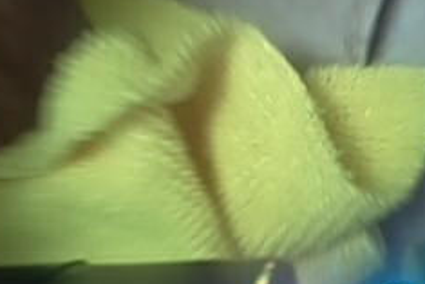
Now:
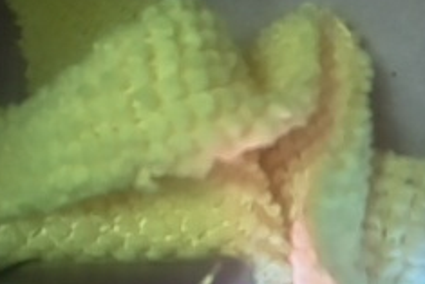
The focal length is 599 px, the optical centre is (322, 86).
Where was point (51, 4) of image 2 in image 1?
[113, 14]
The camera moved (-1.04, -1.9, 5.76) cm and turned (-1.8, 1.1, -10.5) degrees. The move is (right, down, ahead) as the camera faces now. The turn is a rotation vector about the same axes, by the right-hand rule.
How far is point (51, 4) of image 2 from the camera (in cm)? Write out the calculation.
Same point in image 1: (113, 14)
Lens distortion: small
Corrected for the turn = (113, 14) rotated by (1.8, -1.1, 10.5) degrees = (118, -44)
Parallax in x = 118 - 51 = 67 px
Pixels from centre = 118 - 322 = -204 px
Depth = (focal length * move right - pixels from centre * move ahead) / parallax = (599 * (-1.04) - (-204) * 5.76) / 67 = (-622.96 - (-1175.04)) / 67 = 552.08 / 67 = 8.2 cm
